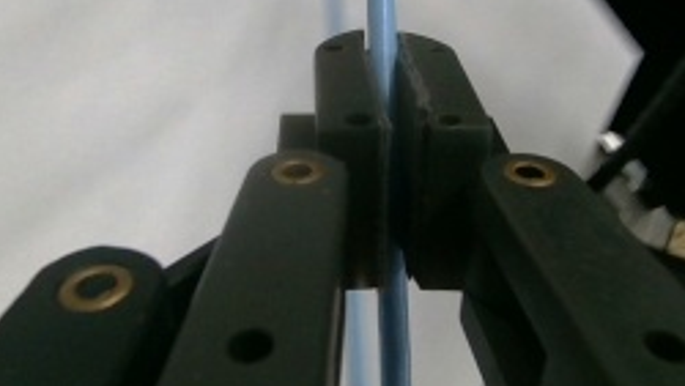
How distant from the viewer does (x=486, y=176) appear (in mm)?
79

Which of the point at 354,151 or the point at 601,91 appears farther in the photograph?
the point at 601,91

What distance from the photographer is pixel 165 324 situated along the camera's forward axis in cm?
6.3

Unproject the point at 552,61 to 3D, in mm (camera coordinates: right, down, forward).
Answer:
(133, -83, 369)

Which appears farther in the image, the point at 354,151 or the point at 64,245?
the point at 64,245

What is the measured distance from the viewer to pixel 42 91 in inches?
7.19

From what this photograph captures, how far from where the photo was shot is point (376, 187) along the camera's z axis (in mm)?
91

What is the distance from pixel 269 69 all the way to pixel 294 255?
7.21 inches

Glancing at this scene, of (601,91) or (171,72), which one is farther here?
(601,91)

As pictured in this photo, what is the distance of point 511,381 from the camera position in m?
0.077

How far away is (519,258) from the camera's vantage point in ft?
0.223

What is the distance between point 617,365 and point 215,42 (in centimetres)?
20.1

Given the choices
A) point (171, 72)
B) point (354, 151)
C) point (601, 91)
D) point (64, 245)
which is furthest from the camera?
point (601, 91)

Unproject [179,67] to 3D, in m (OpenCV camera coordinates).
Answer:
(-0.059, -0.046, 0.213)

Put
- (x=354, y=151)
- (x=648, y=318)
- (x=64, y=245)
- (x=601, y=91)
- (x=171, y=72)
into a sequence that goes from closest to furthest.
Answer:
(x=648, y=318) → (x=354, y=151) → (x=64, y=245) → (x=171, y=72) → (x=601, y=91)

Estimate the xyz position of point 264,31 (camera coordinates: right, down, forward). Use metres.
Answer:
(-0.032, -0.067, 0.241)

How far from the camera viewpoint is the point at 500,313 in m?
0.084

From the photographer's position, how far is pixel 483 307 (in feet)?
0.285

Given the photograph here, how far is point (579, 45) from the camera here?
1.299 ft

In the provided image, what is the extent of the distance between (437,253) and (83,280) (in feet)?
0.170

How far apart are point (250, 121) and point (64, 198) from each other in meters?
0.073

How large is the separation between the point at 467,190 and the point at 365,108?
20 mm

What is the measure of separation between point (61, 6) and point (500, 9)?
0.251m
